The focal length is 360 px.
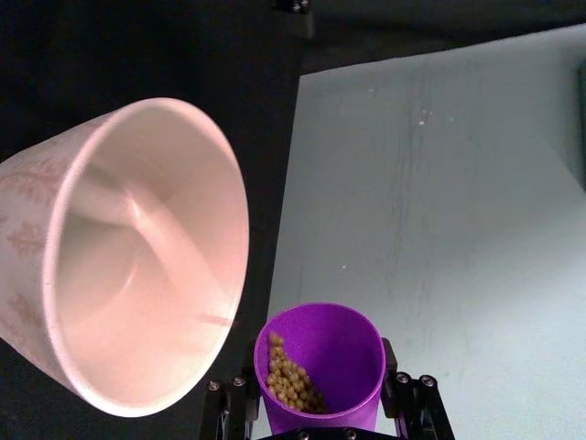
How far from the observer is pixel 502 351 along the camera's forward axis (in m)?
0.63

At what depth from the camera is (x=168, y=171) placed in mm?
201

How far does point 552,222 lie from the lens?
653mm

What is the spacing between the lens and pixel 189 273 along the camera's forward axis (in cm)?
21.9

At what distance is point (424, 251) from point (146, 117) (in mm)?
651

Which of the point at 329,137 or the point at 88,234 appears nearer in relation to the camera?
the point at 88,234

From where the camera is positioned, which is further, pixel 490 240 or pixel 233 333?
pixel 490 240

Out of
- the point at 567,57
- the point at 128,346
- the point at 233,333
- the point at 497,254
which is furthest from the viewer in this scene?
the point at 567,57

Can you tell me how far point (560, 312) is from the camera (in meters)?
0.62

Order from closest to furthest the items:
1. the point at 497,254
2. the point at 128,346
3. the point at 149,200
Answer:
the point at 128,346
the point at 149,200
the point at 497,254

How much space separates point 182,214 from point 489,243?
24.94 inches

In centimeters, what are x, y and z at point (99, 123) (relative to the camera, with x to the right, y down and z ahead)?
(-6.5, -3.3, 12.1)

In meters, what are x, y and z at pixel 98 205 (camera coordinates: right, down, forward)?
(-0.104, -0.008, 0.192)

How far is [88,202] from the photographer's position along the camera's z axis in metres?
0.19

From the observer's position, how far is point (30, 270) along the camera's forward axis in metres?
0.11

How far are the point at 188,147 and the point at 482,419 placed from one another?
692 millimetres

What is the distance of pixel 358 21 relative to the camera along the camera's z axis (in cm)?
73.9

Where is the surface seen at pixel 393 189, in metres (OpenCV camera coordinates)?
(0.210, -0.065, 0.751)

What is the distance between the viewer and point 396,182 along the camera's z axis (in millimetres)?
751

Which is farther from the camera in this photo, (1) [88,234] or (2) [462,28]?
(2) [462,28]

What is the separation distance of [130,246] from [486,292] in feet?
2.12

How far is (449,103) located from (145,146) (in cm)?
73.8

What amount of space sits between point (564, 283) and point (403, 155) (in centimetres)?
37.3
